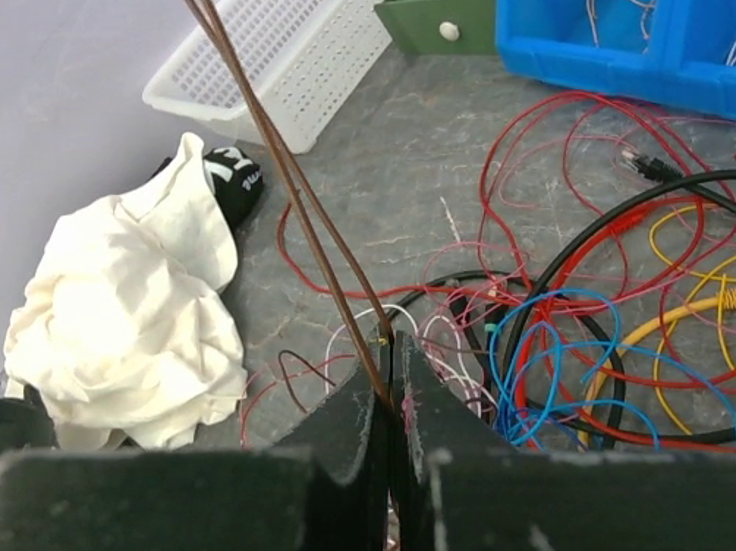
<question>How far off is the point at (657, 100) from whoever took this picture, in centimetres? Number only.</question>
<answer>40.7</answer>
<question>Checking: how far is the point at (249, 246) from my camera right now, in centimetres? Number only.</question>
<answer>60.6</answer>
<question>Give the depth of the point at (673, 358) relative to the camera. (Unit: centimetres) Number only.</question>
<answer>33.2</answer>
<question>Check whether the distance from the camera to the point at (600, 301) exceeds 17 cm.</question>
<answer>Yes.</answer>
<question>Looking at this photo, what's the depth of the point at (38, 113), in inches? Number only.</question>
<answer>26.2</answer>
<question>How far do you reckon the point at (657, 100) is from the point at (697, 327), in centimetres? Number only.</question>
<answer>17.7</answer>
